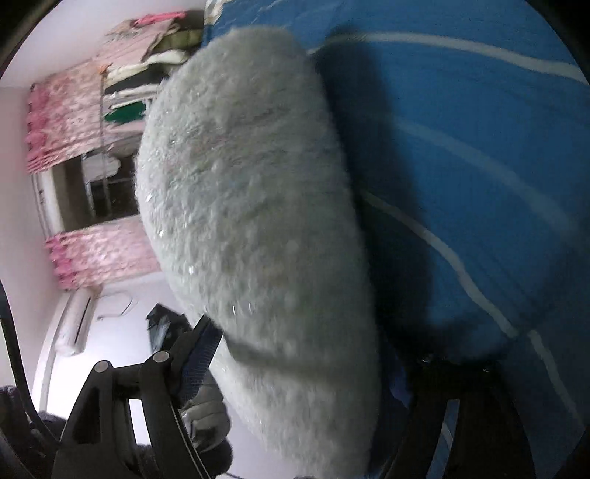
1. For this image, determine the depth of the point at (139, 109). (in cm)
131.2 cm
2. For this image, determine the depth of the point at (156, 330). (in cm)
28.5 cm
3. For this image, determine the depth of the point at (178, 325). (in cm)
30.9 cm
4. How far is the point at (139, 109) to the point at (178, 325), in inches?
78.2 in
